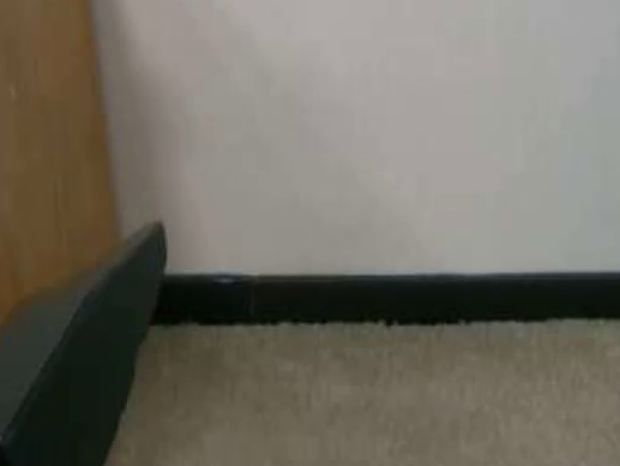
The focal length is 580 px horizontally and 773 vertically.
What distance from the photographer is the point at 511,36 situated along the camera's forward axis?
0.627m

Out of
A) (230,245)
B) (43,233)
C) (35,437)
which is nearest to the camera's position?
(35,437)

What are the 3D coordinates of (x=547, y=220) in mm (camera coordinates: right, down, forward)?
(298, -12, 715)

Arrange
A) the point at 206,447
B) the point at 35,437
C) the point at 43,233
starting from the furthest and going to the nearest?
the point at 206,447
the point at 43,233
the point at 35,437

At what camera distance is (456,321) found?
2.534 ft

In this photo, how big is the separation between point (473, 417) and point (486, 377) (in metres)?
0.056

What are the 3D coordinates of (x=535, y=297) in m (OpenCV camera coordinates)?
(0.297, 0.063, 0.757)

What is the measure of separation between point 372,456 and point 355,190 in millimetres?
232

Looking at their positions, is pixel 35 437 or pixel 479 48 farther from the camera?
pixel 479 48

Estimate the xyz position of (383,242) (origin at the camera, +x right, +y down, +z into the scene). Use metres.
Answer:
(0.093, 0.008, 0.740)

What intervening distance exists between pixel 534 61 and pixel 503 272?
0.705 feet

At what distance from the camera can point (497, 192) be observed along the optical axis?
2.310ft

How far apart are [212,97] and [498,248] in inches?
14.94

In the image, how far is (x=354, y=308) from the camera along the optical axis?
2.535 ft

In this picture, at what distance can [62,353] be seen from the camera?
0.099m

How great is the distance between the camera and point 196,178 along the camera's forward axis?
719 mm

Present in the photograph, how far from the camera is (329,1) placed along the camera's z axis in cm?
62.6

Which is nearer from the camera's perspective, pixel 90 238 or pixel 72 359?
pixel 72 359

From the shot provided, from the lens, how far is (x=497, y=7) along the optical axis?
0.616m

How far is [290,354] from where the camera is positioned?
2.405 feet

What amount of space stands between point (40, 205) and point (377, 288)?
0.400 m
